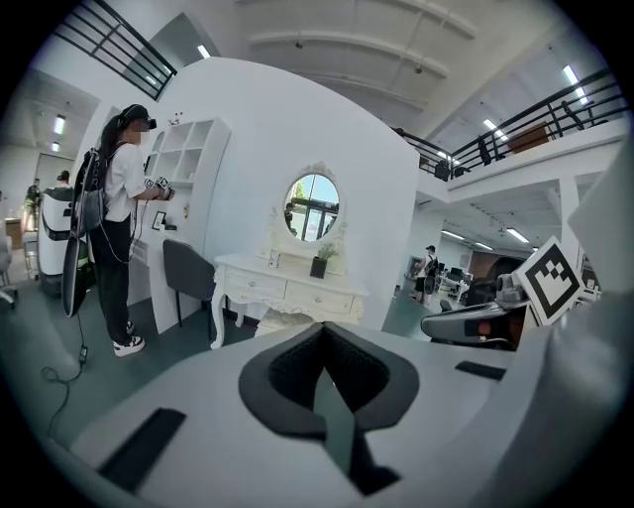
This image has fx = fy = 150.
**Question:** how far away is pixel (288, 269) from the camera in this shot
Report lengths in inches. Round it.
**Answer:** Roughly 39 inches.

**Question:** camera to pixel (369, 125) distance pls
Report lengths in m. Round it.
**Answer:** Somewhere near 1.12 meters.

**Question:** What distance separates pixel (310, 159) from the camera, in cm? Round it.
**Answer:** Close to 117 centimeters.

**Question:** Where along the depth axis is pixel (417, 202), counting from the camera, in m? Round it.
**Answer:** 3.43 meters, roughly.

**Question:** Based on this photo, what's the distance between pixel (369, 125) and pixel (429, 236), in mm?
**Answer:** It's about 3963 millimeters.

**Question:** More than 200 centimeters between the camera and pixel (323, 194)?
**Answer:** No.

